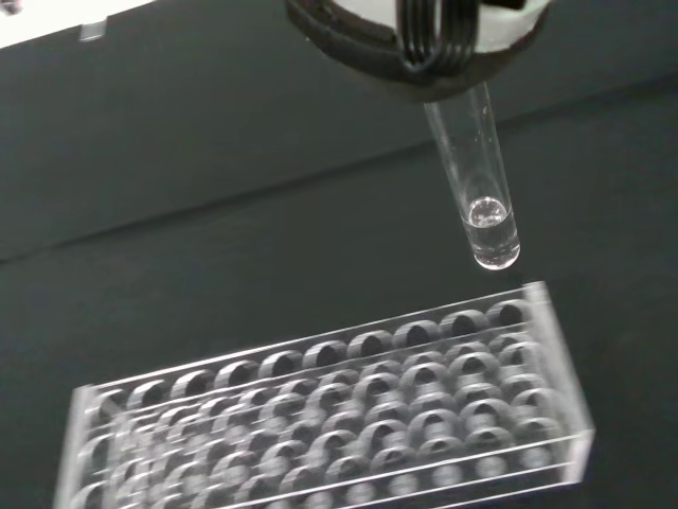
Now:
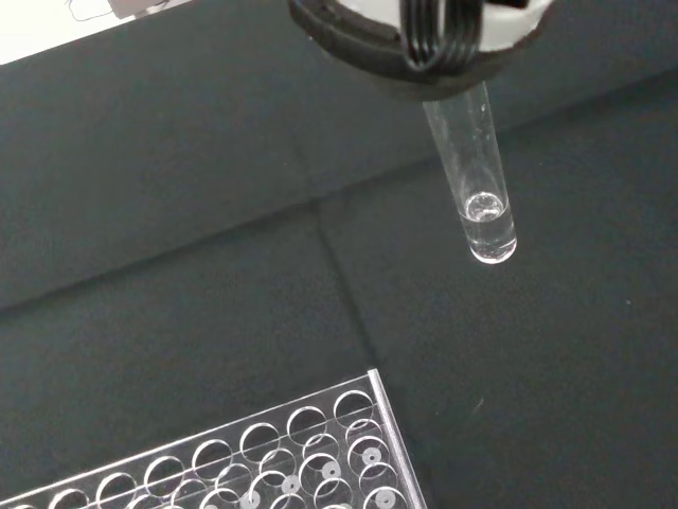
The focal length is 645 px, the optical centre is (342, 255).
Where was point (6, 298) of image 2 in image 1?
[174, 204]
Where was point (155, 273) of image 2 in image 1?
[308, 191]
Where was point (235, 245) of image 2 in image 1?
[385, 170]
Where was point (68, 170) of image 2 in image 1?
[229, 94]
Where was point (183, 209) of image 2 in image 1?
[336, 135]
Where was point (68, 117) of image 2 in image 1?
[229, 46]
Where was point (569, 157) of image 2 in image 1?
out of view
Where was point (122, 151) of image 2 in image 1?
[279, 79]
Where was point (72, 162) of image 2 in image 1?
[233, 87]
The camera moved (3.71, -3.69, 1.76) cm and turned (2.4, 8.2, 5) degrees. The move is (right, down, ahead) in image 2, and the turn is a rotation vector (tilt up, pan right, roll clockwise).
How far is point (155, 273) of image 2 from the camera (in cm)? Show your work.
Same point in image 1: (308, 191)
Lens distortion: small
Without the rotation = (308, 191) rotated by (-2.4, -8.2, -5) degrees = (210, 225)
Shift in x = 210 − 155 = 55 px
Pixels from centre = 210 − 342 = -132 px
Depth = (focal length × move right − pixels from centre × move ahead) / shift = (645 × 3.71 − (-132) × 1.76) / 55 = (2392.95 − (-232.32)) / 55 = 2625.27 / 55 = 47.7 cm
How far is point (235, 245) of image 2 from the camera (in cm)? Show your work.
Same point in image 1: (385, 170)
Lens distortion: small
Without the rotation = (385, 170) rotated by (-2.4, -8.2, -5) degrees = (286, 198)
Shift in x = 286 − 235 = 51 px
Pixels from centre = 286 − 342 = -56 px
Depth = (focal length × move right − pixels from centre × move ahead) / shift = (645 × 3.71 − (-56) × 1.76) / 51 = (2392.95 − (-98.56)) / 51 = 2491.51 / 51 = 48.9 cm
